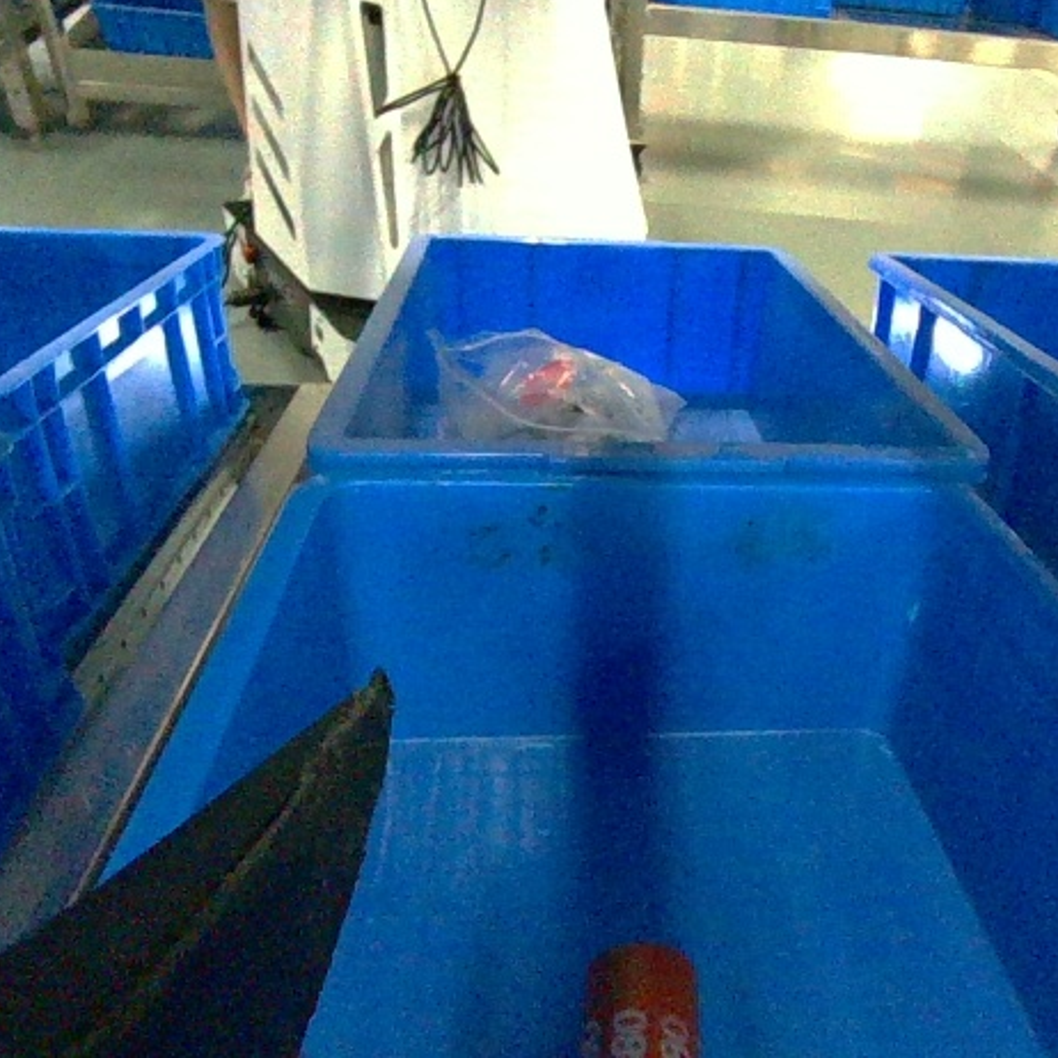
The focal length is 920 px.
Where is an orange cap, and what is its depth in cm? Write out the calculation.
Location: (644, 1008)
Opposite edges: (585, 1000), (697, 1000)
Size in the image = 697 - 585 = 112 px
True size ≈ 4.1 cm
Distance from the camera = focal length * true size / size in the image = 920 * 4.1 / 112 = 33.7 cm
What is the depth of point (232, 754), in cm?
28.6
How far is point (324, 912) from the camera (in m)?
0.09
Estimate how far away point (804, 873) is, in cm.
43.7
